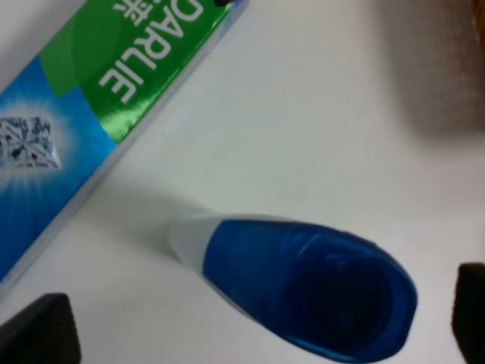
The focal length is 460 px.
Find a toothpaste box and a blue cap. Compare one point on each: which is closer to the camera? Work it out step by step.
Toothpaste box: pixel (91, 105), depth ≈ 22.1 cm
Blue cap: pixel (311, 285), depth ≈ 11.2 cm
Depths: 11.2 < 22.1
Answer: blue cap
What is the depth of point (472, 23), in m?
0.33
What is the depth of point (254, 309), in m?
0.12
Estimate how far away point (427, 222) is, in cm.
30.7
